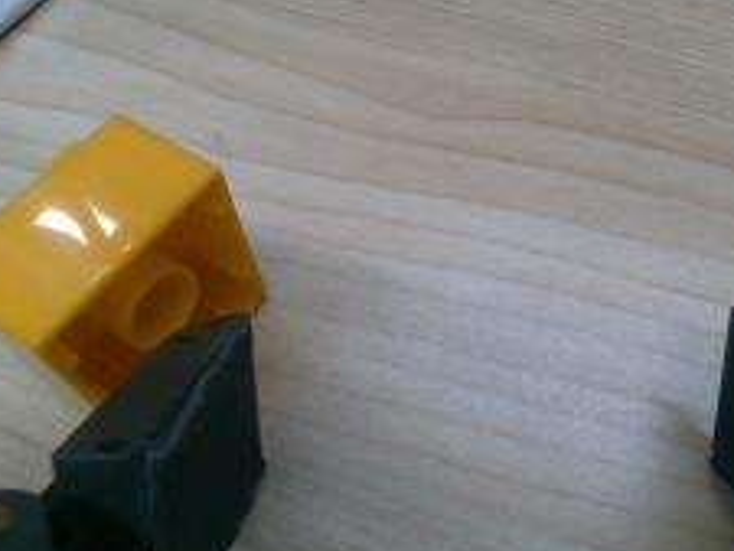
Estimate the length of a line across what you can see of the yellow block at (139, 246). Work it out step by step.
Real size: about 3.1 cm
Edges: (24, 344), (223, 175)
Size in the image = sqrt((223 - 24)^2 + (344 - 175)^2) = 261 px
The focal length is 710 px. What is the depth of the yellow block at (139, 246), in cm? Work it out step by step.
Distance from the camera = focal length * real size / size in the image = 710 * 3.1 / 261 = 8.4 cm
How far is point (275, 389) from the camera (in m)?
0.11
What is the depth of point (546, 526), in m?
0.10
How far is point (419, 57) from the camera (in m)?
0.15
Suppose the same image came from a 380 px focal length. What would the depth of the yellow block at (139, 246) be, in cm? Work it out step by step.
Distance from the camera = focal length * real size / size in the image = 380 * 3.1 / 261 = 4.5 cm
